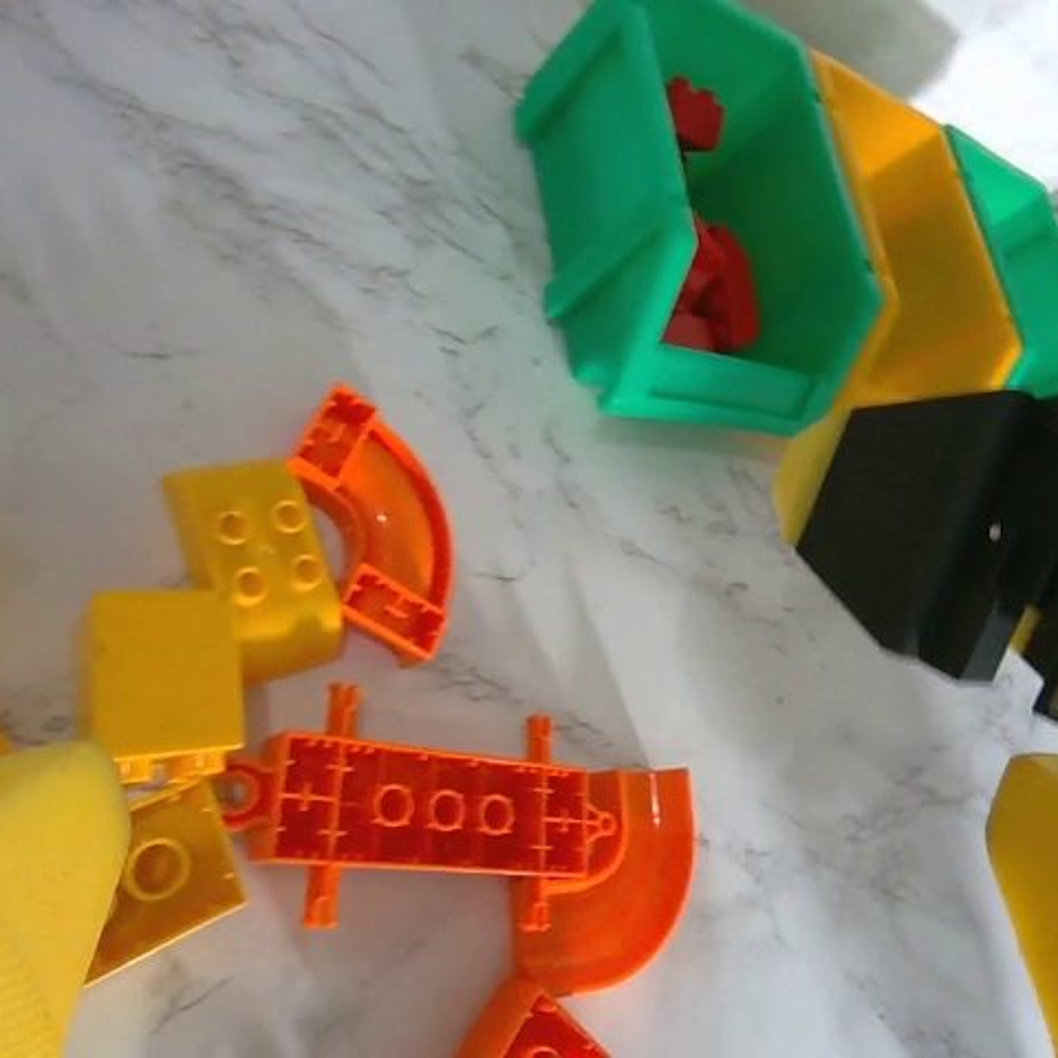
Operator: How wide does the hand have to open to take the orange arch, in m?
Robot: roughly 0.034 m
Operator: What distance is the flat orange plate from the camera at, in m?
Robot: roughly 0.232 m
Operator: If I drew a straight line from the orange arch at (378, 519) to the flat orange plate at (433, 810), how long would it be, in m?
Robot: roughly 0.088 m
Operator: how big is the orange arch lengthwise
Answer in m.
Robot: roughly 0.087 m
